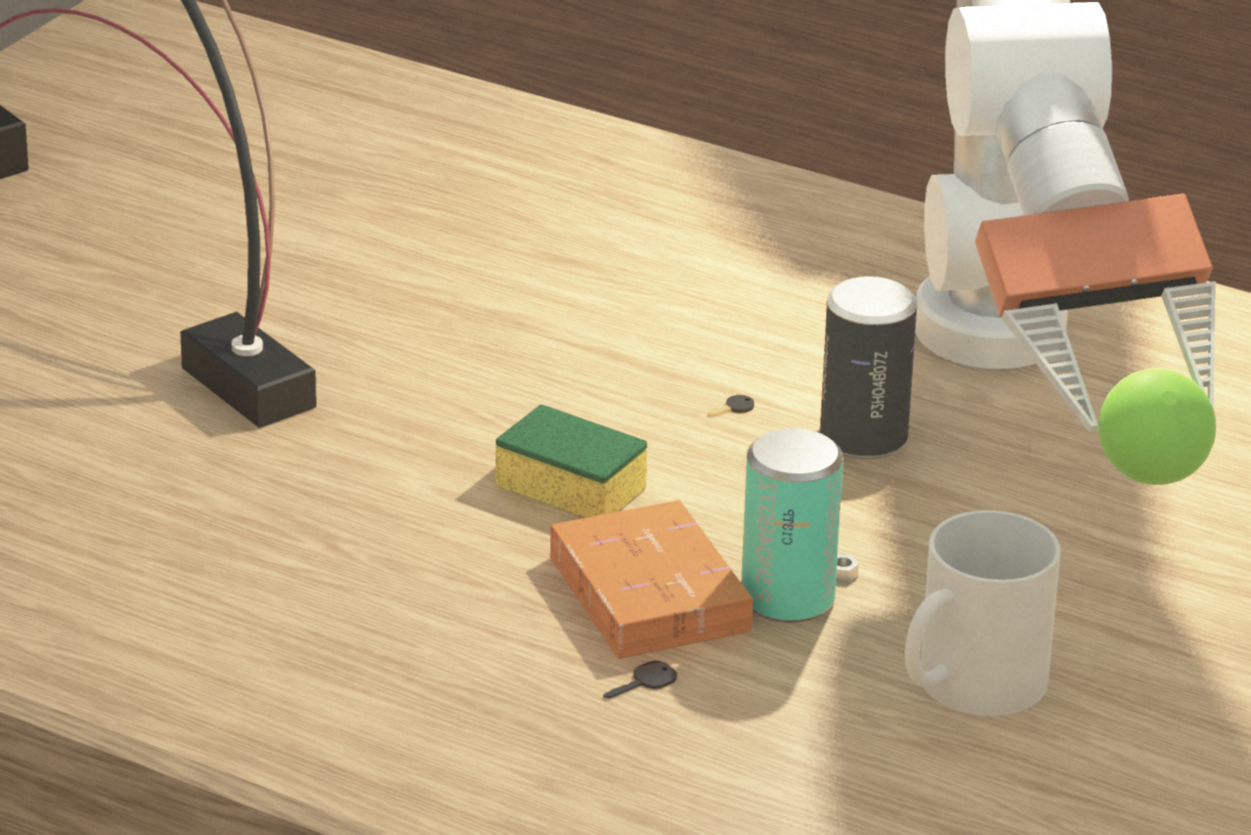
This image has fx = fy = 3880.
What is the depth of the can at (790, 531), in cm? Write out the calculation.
True size ≈ 13.4 cm
Edges: (785, 621), (796, 428)
Size in pixels = √((796 − 785)² + (621 − 428)²) = 193 px
Distance from the camera = focal length × true size ÷ size in pixels = 3880 × 13.4 ÷ 193 = 269.4 cm
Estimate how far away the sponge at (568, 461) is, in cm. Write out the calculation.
True size ≈ 11.2 cm
Edges: (497, 437), (643, 488)
Size in pixels = √((643 − 497)² + (488 − 437)²) = 155 px
Distance from the camera = focal length × true size ÷ size in pixels = 3880 × 11.2 ÷ 155 = 280.4 cm
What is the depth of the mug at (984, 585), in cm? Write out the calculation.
True size ≈ 13.8 cm
Edges: (972, 714), (991, 511)
Size in pixels = √((991 − 972)² + (714 − 511)²) = 204 px
Distance from the camera = focal length × true size ÷ size in pixels = 3880 × 13.8 ÷ 204 = 262.5 cm
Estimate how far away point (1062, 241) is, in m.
2.599
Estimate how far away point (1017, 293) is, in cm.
257.2
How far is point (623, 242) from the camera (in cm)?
314.7
